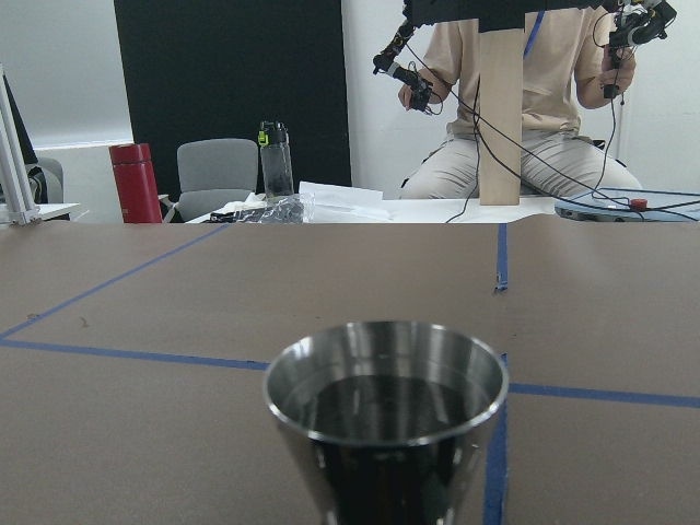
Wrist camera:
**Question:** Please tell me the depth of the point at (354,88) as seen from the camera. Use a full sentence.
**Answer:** From where the picture was taken, the point at (354,88) is about 99.2 inches away.

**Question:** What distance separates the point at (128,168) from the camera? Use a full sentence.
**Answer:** The distance between the lens and the point at (128,168) is 33.6 inches.

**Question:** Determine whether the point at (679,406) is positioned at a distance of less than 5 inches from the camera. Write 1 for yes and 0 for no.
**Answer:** 0

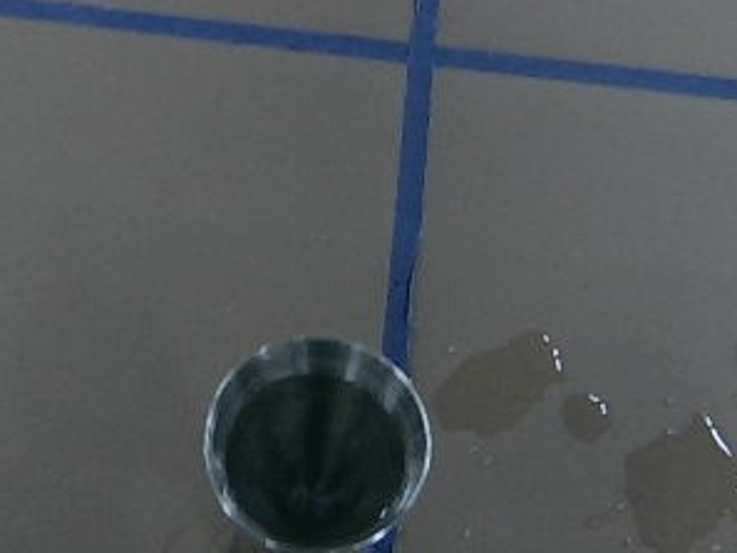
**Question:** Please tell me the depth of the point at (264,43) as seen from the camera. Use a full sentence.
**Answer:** From where the picture was taken, the point at (264,43) is about 16.8 inches away.

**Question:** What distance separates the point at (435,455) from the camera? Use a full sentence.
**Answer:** The distance between the lens and the point at (435,455) is 14.4 inches.

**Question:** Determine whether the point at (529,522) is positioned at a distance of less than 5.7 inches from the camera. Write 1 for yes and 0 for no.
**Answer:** 0

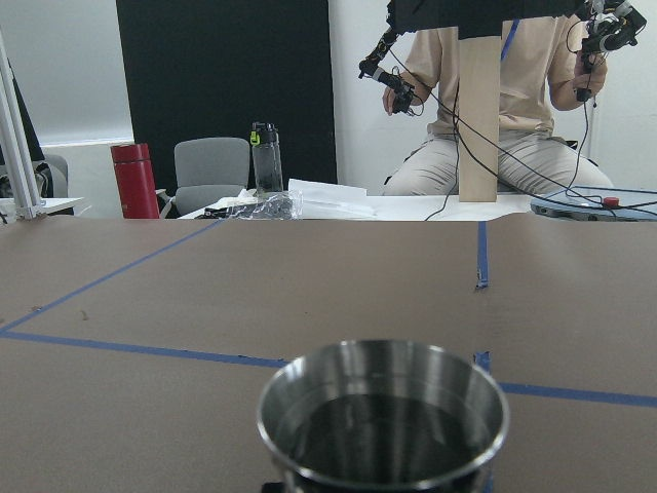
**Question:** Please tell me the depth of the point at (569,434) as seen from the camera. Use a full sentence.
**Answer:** From where the picture was taken, the point at (569,434) is about 9.7 inches away.

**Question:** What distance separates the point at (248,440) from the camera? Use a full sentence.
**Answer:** The distance between the lens and the point at (248,440) is 10.2 inches.

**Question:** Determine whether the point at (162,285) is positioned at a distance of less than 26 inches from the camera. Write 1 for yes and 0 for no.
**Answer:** 1

